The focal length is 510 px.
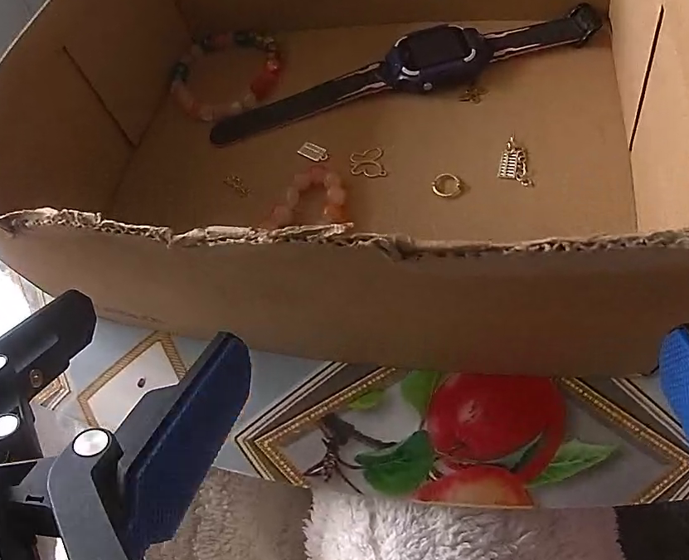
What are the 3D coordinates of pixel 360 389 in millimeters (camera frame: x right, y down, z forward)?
(5, 44, 204)

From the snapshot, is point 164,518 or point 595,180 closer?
point 164,518

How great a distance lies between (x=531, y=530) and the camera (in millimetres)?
180

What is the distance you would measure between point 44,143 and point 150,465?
0.752 ft

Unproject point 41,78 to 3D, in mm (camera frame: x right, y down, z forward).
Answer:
(-169, -96, 225)

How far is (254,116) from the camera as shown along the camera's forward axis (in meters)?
0.284

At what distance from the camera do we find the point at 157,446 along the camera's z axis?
0.258 feet

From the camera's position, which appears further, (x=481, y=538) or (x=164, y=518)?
(x=481, y=538)

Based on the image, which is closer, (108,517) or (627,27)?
(108,517)

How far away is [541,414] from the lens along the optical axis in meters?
0.178

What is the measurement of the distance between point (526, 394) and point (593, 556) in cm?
8.1

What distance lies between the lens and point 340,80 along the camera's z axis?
0.274m

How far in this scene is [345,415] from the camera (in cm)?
20.1

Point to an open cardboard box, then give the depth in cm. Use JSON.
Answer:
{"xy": [375, 301], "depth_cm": 12.9}

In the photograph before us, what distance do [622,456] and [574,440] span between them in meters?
0.020

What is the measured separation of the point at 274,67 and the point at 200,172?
0.267 ft

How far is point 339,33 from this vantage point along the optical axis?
11.92 inches

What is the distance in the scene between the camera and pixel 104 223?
12.4 centimetres
